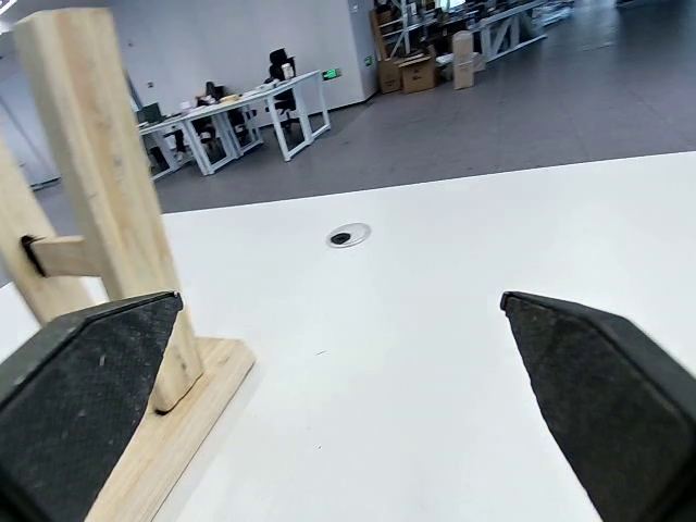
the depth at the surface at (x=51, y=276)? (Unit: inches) 9.1 inches
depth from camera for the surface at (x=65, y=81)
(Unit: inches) 6.1 inches
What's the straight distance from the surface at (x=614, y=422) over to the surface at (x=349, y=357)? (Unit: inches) 7.8 inches
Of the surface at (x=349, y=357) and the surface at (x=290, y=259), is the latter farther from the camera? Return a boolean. true
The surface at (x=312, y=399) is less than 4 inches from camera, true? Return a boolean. false
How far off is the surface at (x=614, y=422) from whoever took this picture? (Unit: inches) 2.4 inches
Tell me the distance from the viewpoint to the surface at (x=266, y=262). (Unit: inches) 16.2 inches
